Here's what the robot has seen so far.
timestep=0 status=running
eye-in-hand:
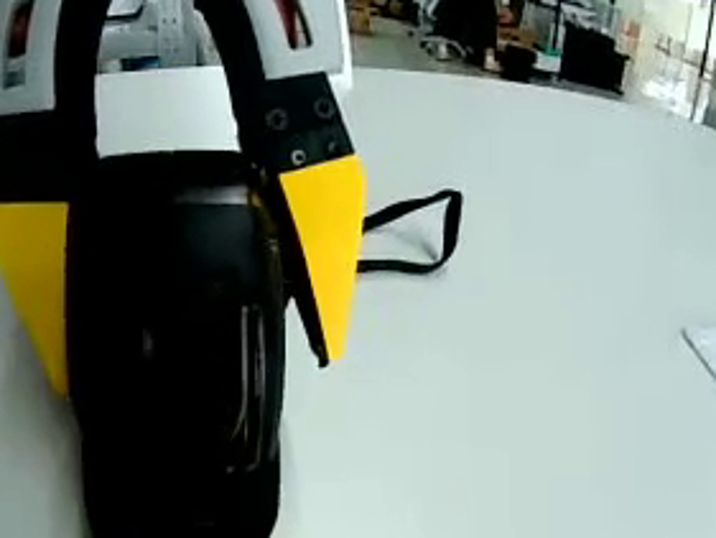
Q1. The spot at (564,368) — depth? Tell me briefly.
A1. Looks like 20.6 centimetres.

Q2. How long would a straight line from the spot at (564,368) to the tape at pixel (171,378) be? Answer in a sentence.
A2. I'd say 16.6 centimetres.

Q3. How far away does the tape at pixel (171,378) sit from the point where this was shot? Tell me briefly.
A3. Estimated at 9.2 centimetres.

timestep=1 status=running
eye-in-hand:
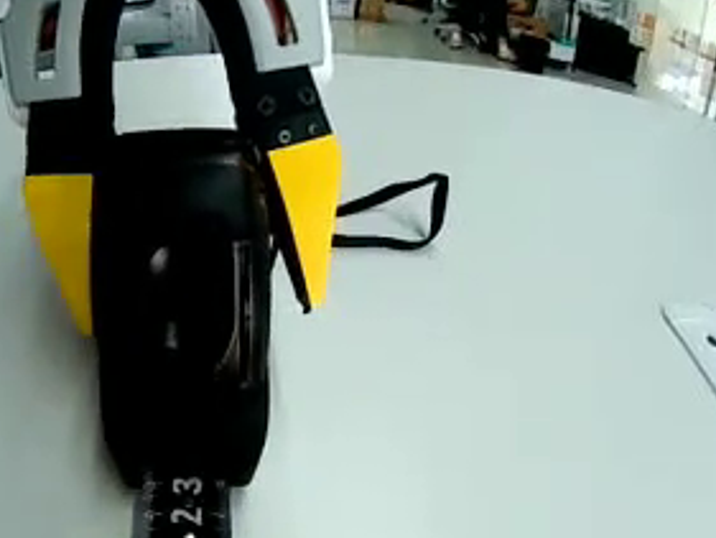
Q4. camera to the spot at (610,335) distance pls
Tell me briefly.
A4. 23.6 centimetres from the camera.

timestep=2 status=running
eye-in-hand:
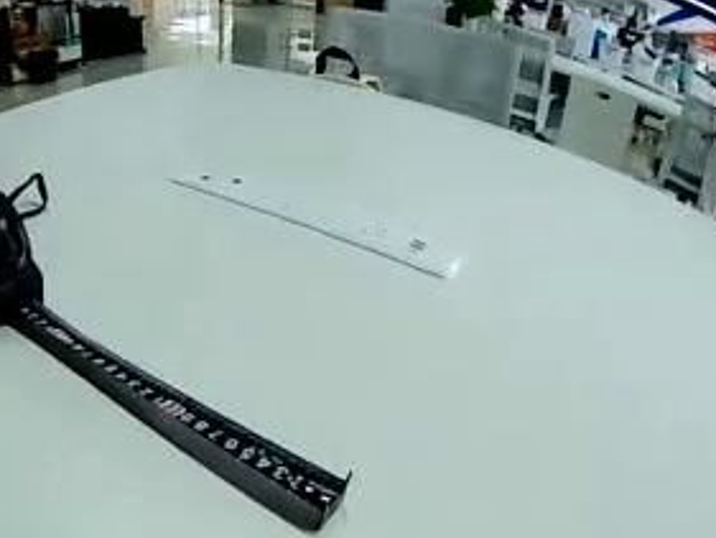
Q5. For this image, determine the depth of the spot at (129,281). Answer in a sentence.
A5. I'd estimate 36.8 centimetres.

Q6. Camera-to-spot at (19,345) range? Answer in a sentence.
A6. It's 28.9 centimetres away.

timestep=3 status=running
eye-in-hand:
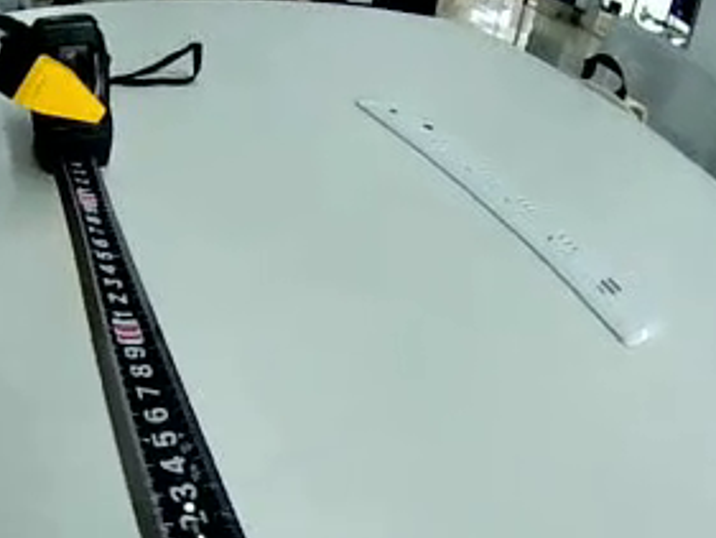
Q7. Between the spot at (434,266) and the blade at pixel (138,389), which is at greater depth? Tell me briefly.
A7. Farther: the spot at (434,266)

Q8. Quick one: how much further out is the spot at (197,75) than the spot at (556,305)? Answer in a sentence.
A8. The spot at (197,75) is farther by 12.6 centimetres.

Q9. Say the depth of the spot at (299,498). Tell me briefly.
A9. Estimated at 16.0 centimetres.

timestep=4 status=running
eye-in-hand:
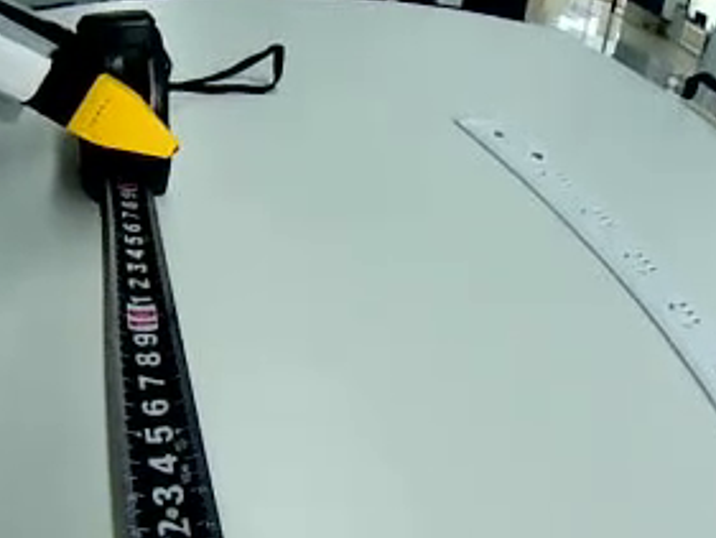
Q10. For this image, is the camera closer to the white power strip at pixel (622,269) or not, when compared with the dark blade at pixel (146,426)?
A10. no

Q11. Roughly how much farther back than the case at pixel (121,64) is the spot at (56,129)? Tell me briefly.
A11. By about 7.7 centimetres.

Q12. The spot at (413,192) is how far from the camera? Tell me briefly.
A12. 29.7 centimetres from the camera.

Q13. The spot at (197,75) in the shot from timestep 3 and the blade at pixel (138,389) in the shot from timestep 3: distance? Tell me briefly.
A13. Looks like 32.9 centimetres.

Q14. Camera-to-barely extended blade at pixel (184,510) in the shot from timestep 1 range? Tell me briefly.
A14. Approximately 11.2 centimetres.

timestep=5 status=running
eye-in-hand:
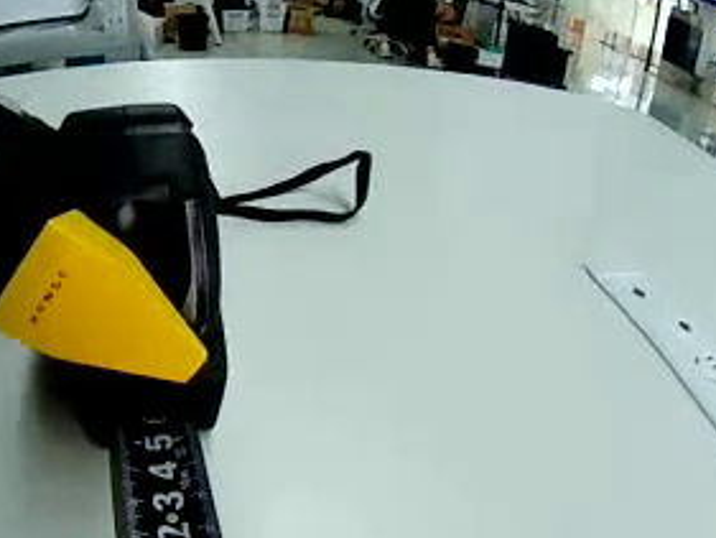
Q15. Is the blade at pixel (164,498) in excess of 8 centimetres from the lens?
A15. yes

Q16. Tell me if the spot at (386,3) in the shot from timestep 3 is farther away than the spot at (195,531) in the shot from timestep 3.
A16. yes

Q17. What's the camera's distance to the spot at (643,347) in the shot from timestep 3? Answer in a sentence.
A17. The spot at (643,347) in the shot from timestep 3 sits about 28.3 centimetres away.

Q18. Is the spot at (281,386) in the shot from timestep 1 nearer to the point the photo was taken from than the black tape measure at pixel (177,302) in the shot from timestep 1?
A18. no

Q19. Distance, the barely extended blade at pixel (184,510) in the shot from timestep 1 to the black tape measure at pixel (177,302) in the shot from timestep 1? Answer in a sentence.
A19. I'd say 5.0 centimetres.

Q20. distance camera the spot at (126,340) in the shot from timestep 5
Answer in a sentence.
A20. Its depth is about 10.6 centimetres.

